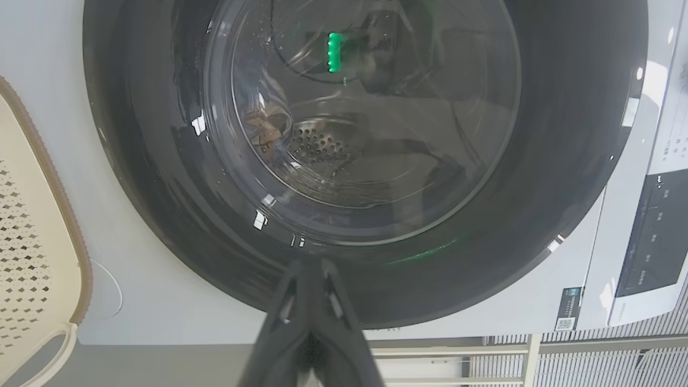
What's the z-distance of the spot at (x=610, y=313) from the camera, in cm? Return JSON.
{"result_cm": 44.4}
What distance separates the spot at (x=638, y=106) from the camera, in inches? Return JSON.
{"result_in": 13.6}
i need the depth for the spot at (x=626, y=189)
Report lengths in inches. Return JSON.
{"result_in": 14.9}
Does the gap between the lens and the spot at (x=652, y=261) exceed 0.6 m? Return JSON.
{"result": false}
